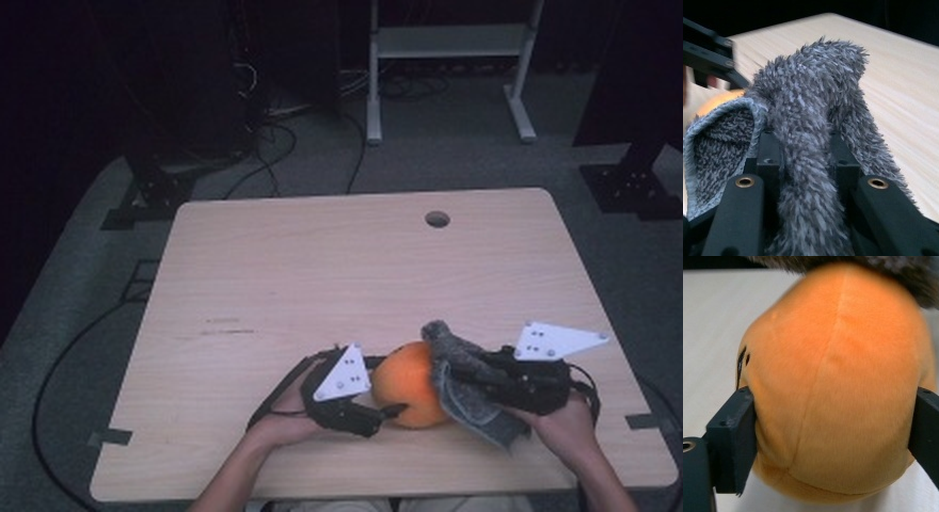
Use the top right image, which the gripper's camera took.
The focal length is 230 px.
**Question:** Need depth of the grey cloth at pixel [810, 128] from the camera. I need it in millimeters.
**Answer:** 86 millimeters

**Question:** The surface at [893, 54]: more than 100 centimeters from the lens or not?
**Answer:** no

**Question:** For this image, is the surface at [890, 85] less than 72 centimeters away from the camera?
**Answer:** yes

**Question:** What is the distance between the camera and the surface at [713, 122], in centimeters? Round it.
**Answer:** 11 centimeters

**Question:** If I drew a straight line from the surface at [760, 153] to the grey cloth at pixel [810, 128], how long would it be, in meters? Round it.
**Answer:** 0.02 meters

